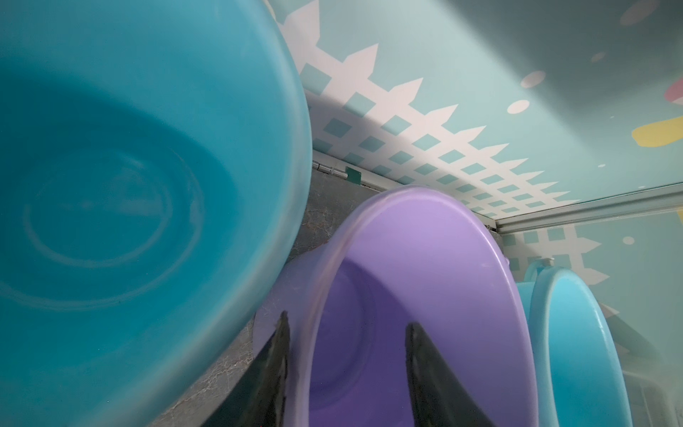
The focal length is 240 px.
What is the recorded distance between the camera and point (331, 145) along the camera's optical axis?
35.1 centimetres

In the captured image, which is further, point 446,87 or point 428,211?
point 446,87

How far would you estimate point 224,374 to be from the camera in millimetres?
223

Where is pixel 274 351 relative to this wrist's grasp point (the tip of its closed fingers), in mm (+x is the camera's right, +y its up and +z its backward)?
(-24, 4, 13)

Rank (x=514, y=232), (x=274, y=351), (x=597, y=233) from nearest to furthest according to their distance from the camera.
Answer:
(x=274, y=351)
(x=597, y=233)
(x=514, y=232)

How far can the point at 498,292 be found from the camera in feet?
0.658

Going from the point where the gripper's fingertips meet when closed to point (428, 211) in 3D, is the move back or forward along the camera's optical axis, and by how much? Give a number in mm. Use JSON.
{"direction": "forward", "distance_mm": 74}

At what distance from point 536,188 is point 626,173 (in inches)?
4.80

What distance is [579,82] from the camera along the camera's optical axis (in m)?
0.248

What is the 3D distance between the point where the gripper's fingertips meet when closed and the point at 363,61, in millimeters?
229

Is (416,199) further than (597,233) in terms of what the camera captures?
No

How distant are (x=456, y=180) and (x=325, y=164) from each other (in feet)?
0.852

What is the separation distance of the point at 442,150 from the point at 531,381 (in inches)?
10.74

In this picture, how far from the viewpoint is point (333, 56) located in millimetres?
228

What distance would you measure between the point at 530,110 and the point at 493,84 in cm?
7.5

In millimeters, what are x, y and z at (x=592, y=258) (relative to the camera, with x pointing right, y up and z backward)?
(529, -103, -508)

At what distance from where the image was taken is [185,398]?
204 millimetres

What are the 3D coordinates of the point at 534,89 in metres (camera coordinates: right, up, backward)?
(0.205, 0.119, -0.257)

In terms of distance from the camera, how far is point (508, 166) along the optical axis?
0.398 metres

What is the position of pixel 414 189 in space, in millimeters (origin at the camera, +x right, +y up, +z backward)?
(43, 10, -148)

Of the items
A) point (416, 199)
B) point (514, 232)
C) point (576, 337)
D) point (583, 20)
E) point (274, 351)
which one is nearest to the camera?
point (274, 351)

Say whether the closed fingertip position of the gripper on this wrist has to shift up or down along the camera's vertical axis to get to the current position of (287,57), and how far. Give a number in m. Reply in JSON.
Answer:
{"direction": "up", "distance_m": 0.114}

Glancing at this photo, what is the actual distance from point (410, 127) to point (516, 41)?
13.1 cm

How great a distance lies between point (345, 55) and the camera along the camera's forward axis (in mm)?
226

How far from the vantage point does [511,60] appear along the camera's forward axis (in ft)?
0.736

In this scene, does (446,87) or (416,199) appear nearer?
(416,199)

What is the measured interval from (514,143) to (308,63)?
30.2 cm
